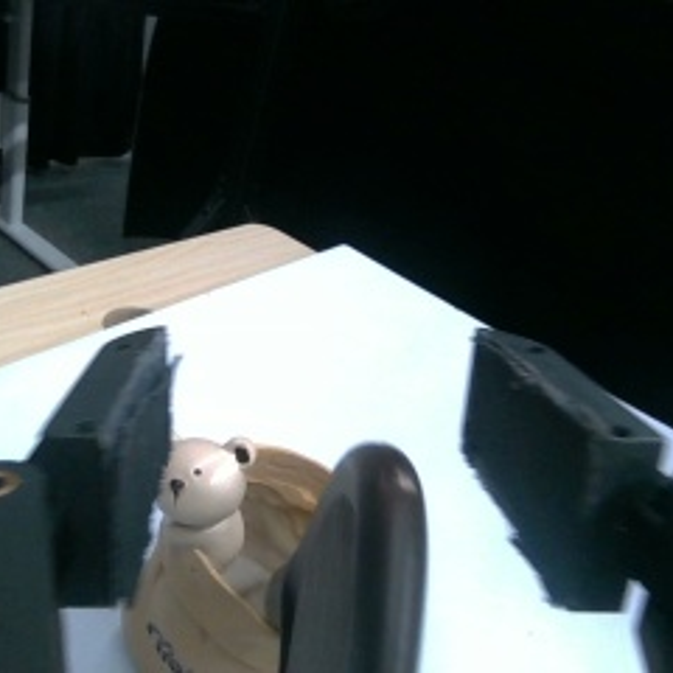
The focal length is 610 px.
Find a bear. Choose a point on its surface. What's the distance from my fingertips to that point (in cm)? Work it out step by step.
Where the fingertips would meet: at (321, 371), depth ≈ 11.2 cm
Bear: at (203, 483), depth ≈ 17.0 cm
Ahead = object depth - fingertip depth = 17.0 - 11.2 = 5.8 cm
Right of the fingertips ≈ -2.8 cm
Down from the fingertips ≈ 3.5 cm
Straight-line distance = sqrt(ahead^2 + right^2 + down^2) = sqrt(5.8^2 + (-2.8)^2 + 3.5^2) = 7.3 cm
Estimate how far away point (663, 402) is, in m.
1.22
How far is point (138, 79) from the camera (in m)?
2.21
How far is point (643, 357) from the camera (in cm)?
121.3
